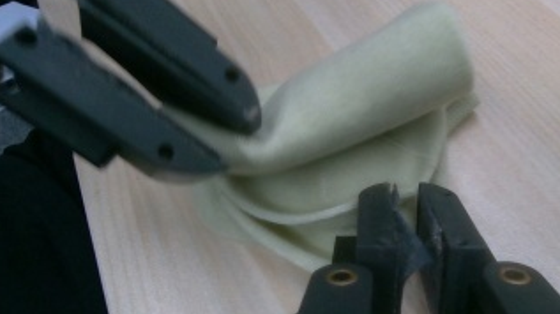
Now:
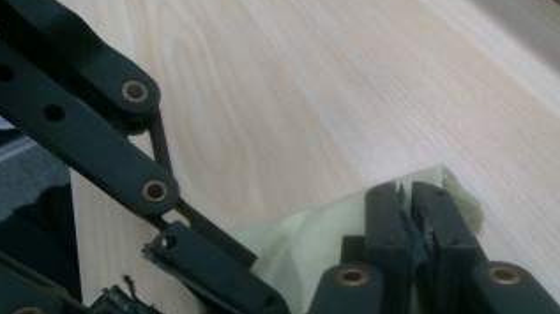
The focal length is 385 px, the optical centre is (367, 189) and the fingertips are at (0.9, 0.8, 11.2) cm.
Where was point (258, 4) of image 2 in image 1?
out of view
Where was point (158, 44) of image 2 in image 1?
out of view
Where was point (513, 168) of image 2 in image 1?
[507, 62]
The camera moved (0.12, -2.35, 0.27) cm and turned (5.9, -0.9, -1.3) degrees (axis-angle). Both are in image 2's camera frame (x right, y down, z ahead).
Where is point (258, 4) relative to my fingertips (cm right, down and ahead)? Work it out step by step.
Same point in image 1: out of view, so can't triangulate
Depth by eye ≈ 22.2 cm
Right of the camera = (x − centre x) × depth / focal length = (258 − 367) × 22.2 / 385 = -6.3 cm
Down from the camera = (y − centre y) × depth / focal length = (4 − 189) × 22.2 / 385 = -10.7 cm
Offset = (right, down, depth) − fingertips = (-6.3, -10.7, 22.2) − (0.9, 0.8, 11.2) = (-7.2, -11.5, 11.0) cm
Between the fingers? no
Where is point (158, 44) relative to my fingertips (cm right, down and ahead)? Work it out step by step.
Same point in image 1: out of view, so can't triangulate
Depth by eye ≈ 21.5 cm
Right of the camera ≈ -11.8 cm
Down from the camera ≈ -8.2 cm
Offset = (right, down, depth) − fingertips = (-11.8, -8.2, 21.5) − (0.9, 0.8, 11.2) = (-12.7, -9.0, 10.3) cm
Between the fingers? no
